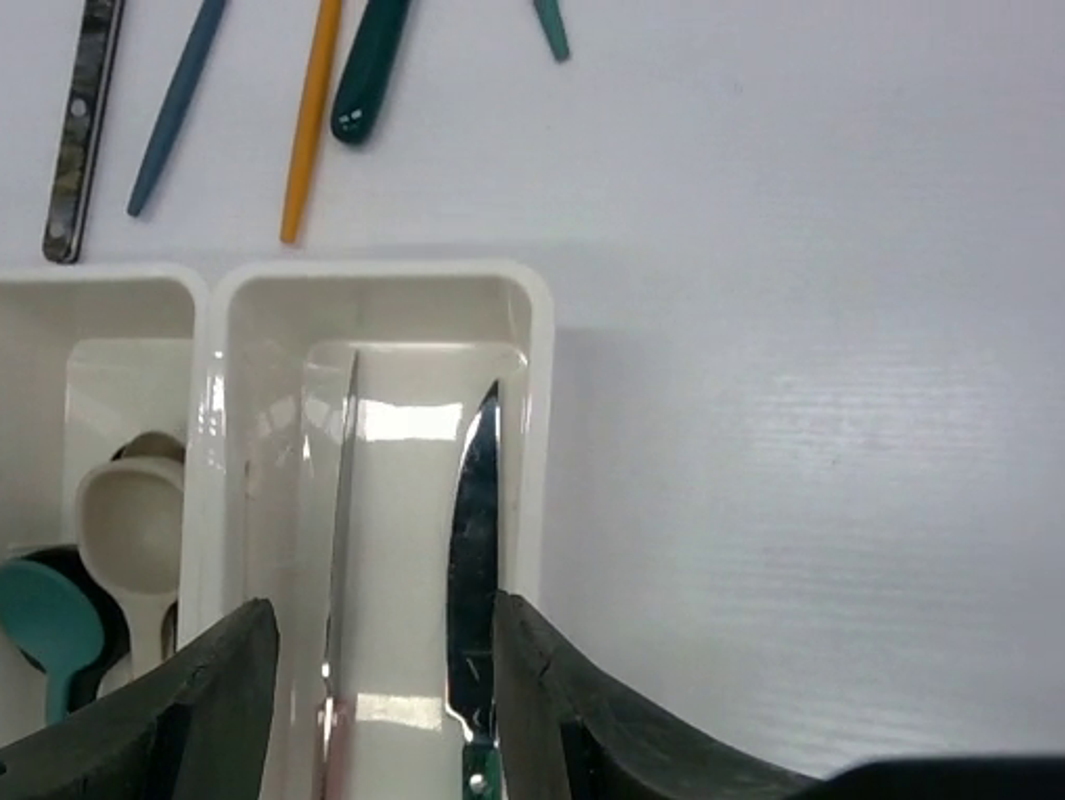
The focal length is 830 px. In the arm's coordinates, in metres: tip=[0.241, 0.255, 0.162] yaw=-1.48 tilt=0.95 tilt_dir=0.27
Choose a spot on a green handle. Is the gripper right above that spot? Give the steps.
Green handle: at (471, 549)
Spot straight below the gripper: (493, 584)
Offset right in the image ≈ -0.007 m
Offset up in the image ≈ 0.012 m
Image right, in the arm's axes = (cos(yaw), sin(yaw)) = (cos(-1.48), sin(-1.48)) = (0.091, -0.996)
Image up, in the arm's axes = (-sin(yaw), cos(yaw)) = (0.996, 0.091)
Move = offset right * image right + offset up * image up = -0.007 * (0.091, -0.996) + 0.012 * (0.996, 0.091) = (0.011, 0.008) m
New position = tip + move = (0.241, 0.255) + (0.011, 0.008) = (0.252, 0.263) m
Distance to move = sqrt(0.011^2 + 0.008^2) = 0.014 m
Lined up (within 0.02 m)? 0.014 < 0.02, so yes
